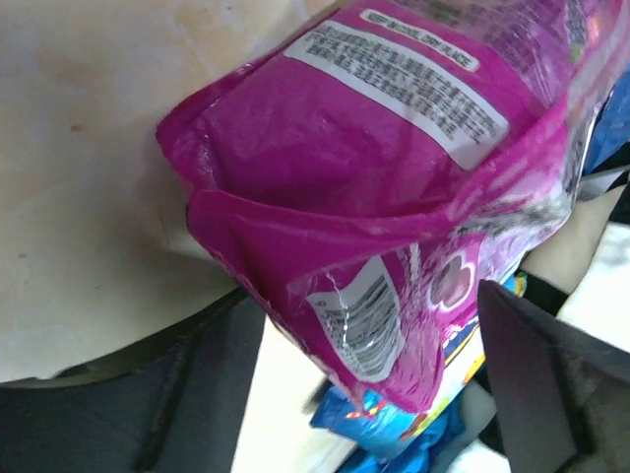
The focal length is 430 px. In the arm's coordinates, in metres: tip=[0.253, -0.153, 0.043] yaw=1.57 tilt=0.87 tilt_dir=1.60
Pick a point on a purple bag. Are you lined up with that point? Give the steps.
Purple bag: at (375, 157)
Spot straight below the gripper: (369, 291)
Error right in the picture ≈ -0.009 m
Error up in the picture ≈ 0.069 m
Picture right, in the arm's axes = (cos(yaw), sin(yaw)) = (cos(1.57), sin(1.57)) = (0.001, 1.000)
Picture up, in the arm's axes = (-sin(yaw), cos(yaw)) = (-1.000, 0.001)
Move = error right × picture right + error up × picture up = -0.009 × (0.001, 1.000) + 0.069 × (-1.000, 0.001) = (-0.069, -0.009) m
Goal = tip + move = (0.253, -0.153) + (-0.069, -0.009) = (0.184, -0.162) m
Length of the move = √((-0.069)² + (-0.009)²) = 0.070 m
Lined up (within 0.02 m)? 0.070 ≥ 0.02, so no
